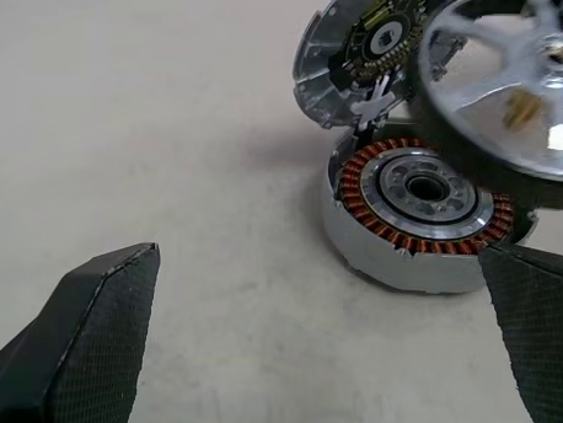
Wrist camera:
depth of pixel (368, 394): 6.2 inches.
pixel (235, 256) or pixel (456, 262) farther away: Pixel (235, 256).
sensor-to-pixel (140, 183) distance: 8.6 inches.
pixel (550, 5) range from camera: 5.7 inches.
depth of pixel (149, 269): 3.8 inches.
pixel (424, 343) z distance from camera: 6.8 inches.
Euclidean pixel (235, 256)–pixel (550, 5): 5.3 inches.
